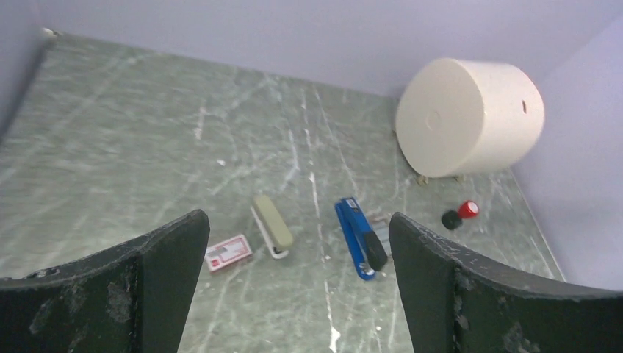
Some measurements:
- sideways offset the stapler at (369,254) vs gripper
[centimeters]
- For the stapler at (369,254): 10.4cm to the right.
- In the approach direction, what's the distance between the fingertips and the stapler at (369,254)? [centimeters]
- About 16.1cm along the axis.
